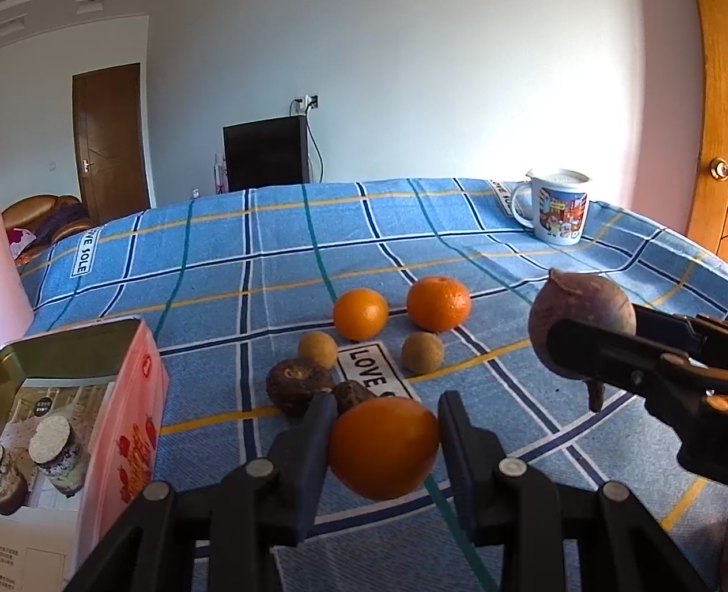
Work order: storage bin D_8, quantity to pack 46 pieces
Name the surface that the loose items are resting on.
A bed or table covered with blue plaid cloth
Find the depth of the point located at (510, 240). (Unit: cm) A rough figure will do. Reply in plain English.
The camera is separated from the point located at (510, 240) by 44 centimeters.
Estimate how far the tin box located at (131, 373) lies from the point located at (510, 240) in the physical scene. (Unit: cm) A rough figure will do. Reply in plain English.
The segment joining the point located at (510, 240) and the tin box located at (131, 373) has a length of 44 centimeters.
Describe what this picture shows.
A black gripper holds an orange fruit over a blue plaid cloth with other small round produce, a mug and an open pink box, while another gripper on the right holds a purplish root vegetable.
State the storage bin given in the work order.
D_8
